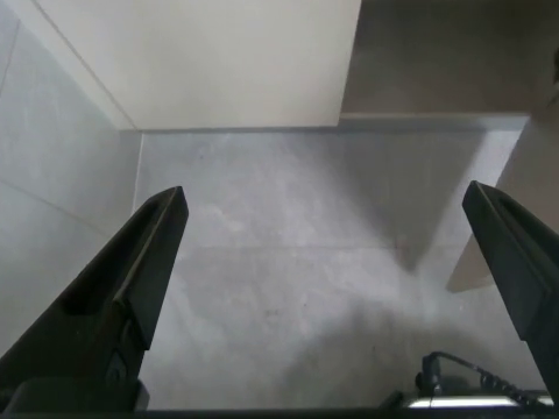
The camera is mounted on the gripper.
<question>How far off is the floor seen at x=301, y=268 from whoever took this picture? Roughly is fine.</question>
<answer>approx. 78cm</answer>
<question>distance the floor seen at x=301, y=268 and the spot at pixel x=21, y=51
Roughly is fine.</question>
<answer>approx. 56cm</answer>
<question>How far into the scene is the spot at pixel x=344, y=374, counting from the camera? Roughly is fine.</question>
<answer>approx. 72cm</answer>
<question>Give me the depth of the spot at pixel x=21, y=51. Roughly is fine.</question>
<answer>approx. 49cm</answer>
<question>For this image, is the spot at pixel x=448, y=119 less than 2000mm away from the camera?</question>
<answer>yes</answer>
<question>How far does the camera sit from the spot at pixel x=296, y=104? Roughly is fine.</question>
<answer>approx. 64cm</answer>
